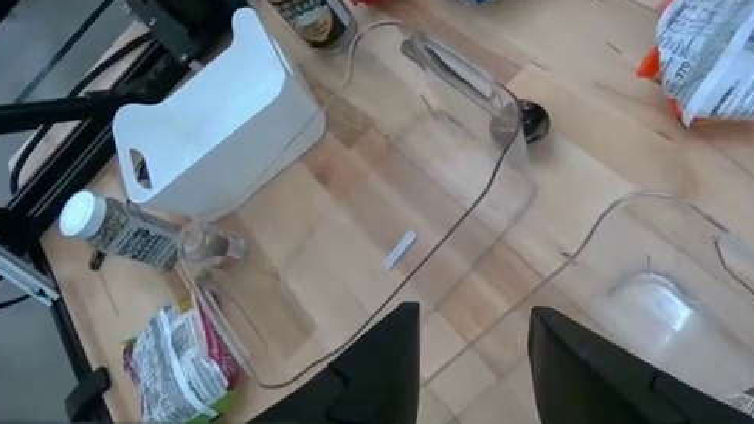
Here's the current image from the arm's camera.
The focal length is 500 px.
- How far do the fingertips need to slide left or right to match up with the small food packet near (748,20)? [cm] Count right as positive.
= +21.1
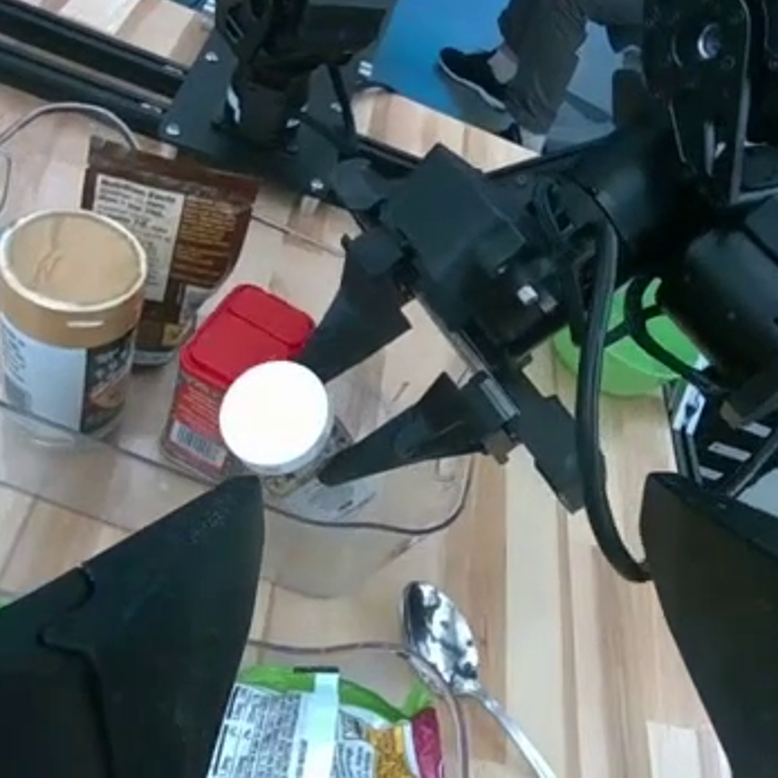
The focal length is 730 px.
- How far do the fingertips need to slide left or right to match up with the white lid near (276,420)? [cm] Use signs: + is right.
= -5.8
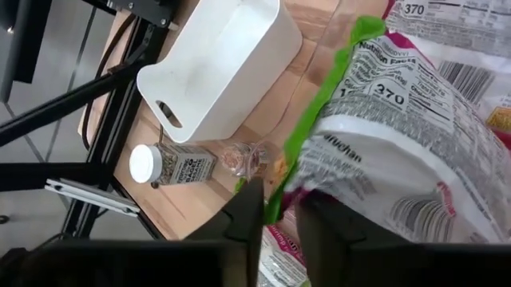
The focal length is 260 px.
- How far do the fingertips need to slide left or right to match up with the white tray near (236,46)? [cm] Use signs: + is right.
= -3.8
